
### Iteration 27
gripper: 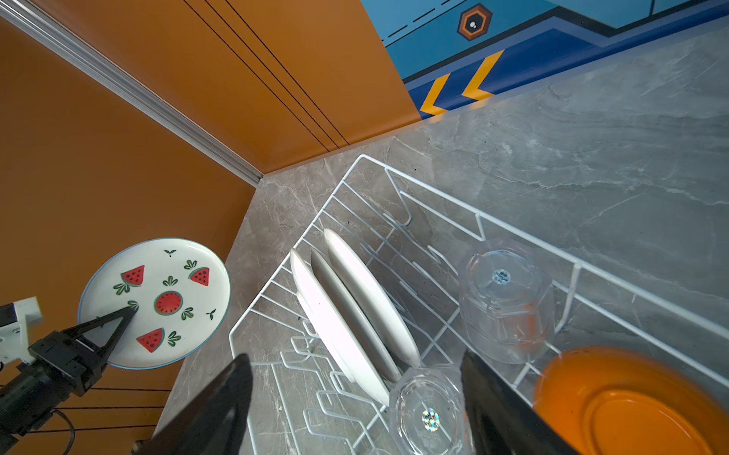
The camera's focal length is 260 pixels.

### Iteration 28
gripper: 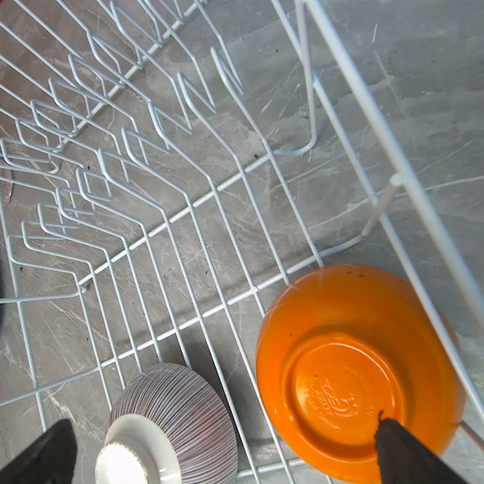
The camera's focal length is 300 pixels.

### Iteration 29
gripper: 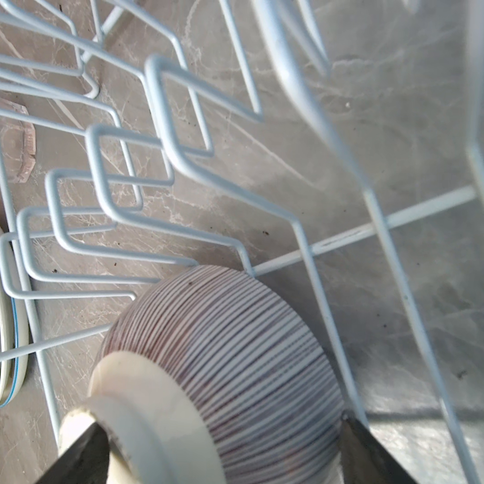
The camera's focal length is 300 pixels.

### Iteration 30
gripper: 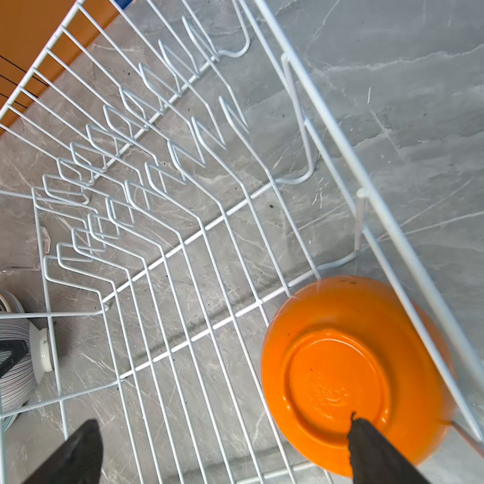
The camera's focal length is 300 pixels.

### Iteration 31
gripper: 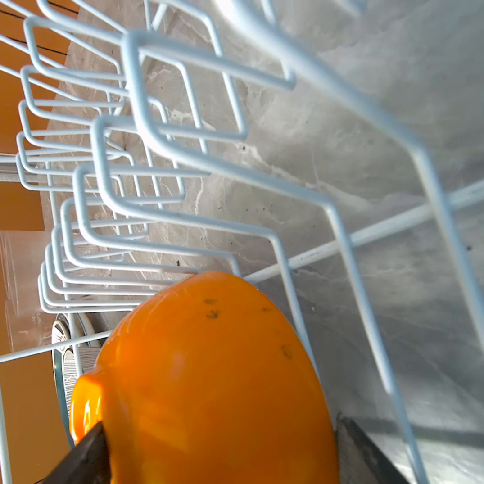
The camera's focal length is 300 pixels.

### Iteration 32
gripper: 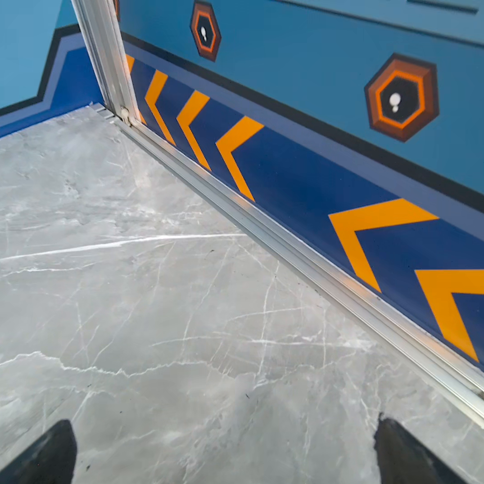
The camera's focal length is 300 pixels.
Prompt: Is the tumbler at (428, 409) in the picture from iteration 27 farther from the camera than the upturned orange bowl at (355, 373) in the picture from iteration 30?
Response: yes

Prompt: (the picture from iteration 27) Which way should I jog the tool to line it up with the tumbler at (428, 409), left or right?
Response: right

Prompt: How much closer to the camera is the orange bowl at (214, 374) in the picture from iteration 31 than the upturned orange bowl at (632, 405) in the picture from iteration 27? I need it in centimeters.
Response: 7.7 cm

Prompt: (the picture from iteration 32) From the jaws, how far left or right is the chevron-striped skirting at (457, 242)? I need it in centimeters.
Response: right: 15.8 cm

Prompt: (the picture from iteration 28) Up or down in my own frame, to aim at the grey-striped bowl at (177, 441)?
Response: down

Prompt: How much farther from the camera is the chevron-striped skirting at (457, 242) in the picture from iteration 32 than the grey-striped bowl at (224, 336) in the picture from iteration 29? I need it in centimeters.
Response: 10.8 cm

